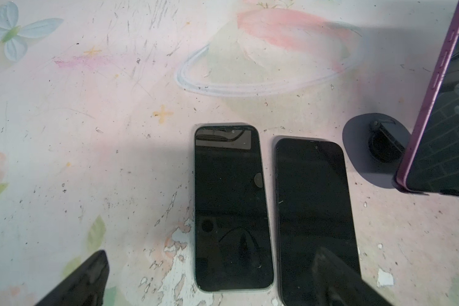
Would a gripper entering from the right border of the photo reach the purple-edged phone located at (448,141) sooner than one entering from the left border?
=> yes
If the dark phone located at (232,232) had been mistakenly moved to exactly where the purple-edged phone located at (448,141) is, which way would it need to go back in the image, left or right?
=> left
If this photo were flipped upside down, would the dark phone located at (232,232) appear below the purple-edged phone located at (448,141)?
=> no
